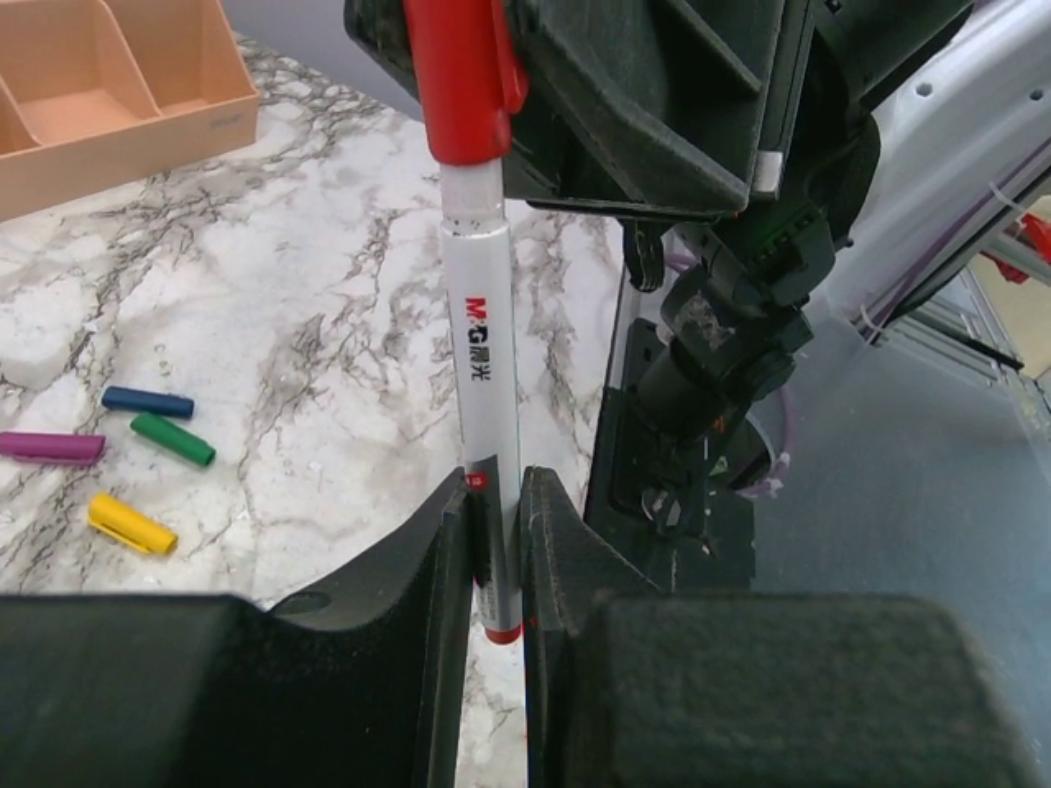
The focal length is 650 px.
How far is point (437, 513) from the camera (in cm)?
11.2
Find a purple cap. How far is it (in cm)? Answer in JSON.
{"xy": [50, 445], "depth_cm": 30.3}
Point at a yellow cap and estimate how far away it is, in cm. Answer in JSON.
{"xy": [132, 522], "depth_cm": 29.4}
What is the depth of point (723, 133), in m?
0.13
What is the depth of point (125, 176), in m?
0.43
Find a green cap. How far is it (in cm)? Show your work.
Position in the image: (173, 439)
Endpoints: (135, 417), (212, 459)
Apparent size = sqrt((212 - 135)^2 + (459 - 417)^2) = 88 px
True size ≈ 4.4 cm
Distance = focal length * true size / apparent size = 650 * 4.4 / 88 = 32.5 cm
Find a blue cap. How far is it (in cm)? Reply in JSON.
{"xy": [150, 401], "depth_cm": 33.6}
